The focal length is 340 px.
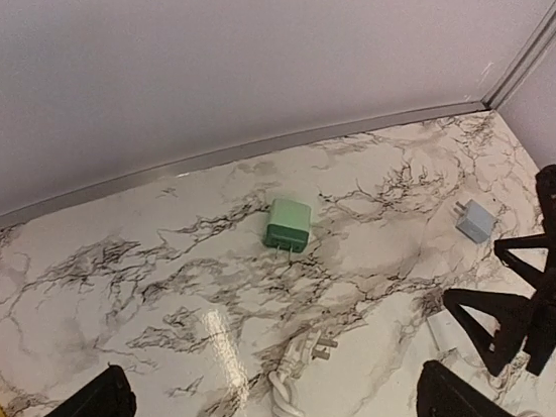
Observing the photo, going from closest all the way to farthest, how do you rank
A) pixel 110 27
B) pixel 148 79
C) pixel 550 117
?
1. pixel 110 27
2. pixel 148 79
3. pixel 550 117

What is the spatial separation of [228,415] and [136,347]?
0.331ft

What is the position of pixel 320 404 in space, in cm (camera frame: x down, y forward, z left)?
(17.8, 27.4, -3.9)

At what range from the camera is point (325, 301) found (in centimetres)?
32.5

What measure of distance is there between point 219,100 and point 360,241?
0.704 feet

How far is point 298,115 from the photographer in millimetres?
419

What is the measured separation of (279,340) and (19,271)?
27.2 cm

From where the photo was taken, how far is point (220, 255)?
329 mm

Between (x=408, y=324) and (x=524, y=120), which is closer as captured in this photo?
(x=408, y=324)

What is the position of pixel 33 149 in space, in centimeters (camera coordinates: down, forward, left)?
(-5.8, 27.3, 24.0)

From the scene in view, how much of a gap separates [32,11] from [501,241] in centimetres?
44.8

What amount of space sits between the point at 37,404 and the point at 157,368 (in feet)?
0.414

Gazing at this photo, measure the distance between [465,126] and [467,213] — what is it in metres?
0.213

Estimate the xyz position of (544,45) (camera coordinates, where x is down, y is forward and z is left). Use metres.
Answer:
(-0.297, 0.445, -0.490)

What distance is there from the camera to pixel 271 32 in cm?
29.2

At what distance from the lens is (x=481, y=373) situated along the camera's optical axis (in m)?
0.310

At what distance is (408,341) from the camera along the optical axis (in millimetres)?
318

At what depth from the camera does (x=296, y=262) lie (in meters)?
0.341

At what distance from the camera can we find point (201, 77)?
30.4 centimetres

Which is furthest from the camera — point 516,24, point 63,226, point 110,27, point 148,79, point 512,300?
point 516,24

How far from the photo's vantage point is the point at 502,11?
37.4cm

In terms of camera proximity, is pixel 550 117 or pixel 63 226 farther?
pixel 550 117

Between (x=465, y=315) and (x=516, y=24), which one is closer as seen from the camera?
(x=465, y=315)
